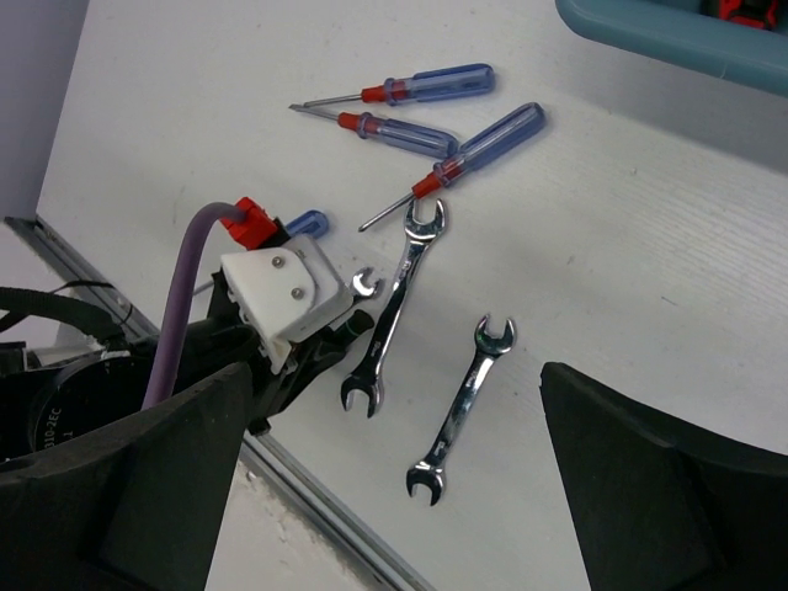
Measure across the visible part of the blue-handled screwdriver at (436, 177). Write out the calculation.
True size ≈ 15.9 cm
Opposite edges: (358, 228), (542, 111)
Size in the image = √((542 - 358)² + (228 - 111)²) = 218 px
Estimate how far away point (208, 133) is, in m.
0.475
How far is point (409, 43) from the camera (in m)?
0.367
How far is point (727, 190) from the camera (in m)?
0.273
